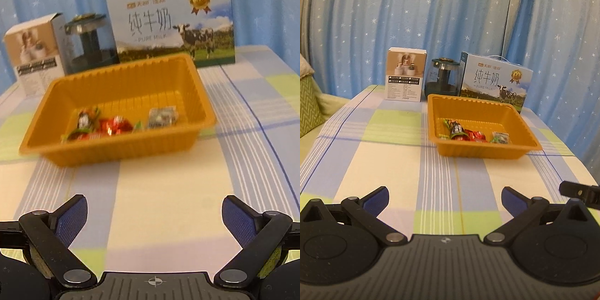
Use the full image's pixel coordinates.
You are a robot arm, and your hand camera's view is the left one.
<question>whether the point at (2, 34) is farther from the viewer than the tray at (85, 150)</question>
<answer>Yes.</answer>
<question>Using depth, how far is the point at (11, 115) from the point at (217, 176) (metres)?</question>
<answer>About 0.50 metres.</answer>
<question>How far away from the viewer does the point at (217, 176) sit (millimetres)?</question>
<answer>About 334 millimetres.</answer>
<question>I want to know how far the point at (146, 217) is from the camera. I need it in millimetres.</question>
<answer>About 303 millimetres.</answer>
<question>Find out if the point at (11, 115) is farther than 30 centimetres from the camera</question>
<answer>Yes.</answer>
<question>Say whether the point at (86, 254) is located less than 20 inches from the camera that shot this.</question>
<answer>Yes.</answer>
